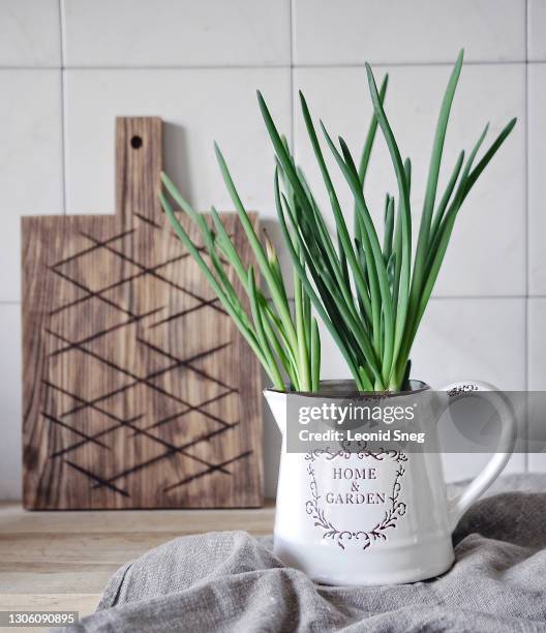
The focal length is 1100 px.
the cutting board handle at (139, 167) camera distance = 99.3 cm
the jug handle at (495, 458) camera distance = 80.0 cm
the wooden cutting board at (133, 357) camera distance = 99.3 cm
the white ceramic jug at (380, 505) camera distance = 76.7 cm
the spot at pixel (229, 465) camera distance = 99.0 cm
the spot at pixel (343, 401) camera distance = 76.9 cm
